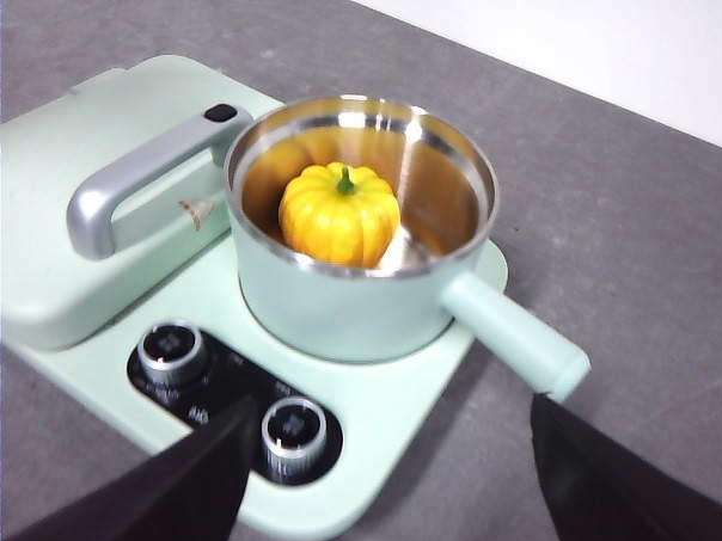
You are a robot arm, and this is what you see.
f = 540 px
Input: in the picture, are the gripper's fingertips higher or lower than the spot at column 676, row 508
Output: higher
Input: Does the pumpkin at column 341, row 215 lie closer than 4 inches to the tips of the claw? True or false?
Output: false
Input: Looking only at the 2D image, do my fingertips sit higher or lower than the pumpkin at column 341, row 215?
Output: lower
